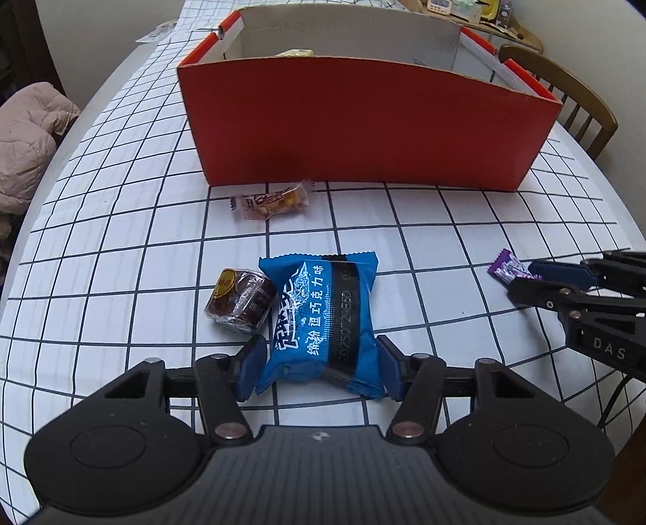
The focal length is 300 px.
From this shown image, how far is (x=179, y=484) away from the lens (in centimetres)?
4.0

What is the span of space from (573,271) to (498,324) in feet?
0.23

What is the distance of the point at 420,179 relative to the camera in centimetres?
23.6

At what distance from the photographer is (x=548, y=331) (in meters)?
0.17

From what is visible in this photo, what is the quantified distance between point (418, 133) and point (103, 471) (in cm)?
23.3

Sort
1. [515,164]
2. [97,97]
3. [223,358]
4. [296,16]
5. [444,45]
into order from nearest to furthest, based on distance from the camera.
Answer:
[223,358] < [515,164] < [296,16] < [444,45] < [97,97]

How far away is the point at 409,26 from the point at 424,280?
0.32 meters

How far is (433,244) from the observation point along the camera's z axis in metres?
0.21

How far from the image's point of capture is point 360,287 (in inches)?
5.93

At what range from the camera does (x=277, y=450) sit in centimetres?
5.2

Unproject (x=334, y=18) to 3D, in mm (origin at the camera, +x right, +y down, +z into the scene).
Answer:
(18, -297, 266)

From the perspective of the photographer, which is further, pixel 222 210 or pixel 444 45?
pixel 444 45

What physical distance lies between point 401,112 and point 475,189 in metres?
0.12

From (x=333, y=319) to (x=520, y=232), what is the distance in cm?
19.5

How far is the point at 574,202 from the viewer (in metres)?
0.25

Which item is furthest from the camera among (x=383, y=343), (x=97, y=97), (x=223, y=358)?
(x=97, y=97)

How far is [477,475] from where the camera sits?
41 millimetres

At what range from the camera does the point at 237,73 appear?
0.481 ft

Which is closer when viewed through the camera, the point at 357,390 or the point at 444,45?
the point at 357,390

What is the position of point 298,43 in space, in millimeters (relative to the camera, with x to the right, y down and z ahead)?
(-26, -275, 293)

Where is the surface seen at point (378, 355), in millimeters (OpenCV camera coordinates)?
(28, 41, 137)

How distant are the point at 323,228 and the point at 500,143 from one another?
15.8 cm

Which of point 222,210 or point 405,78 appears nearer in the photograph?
point 405,78
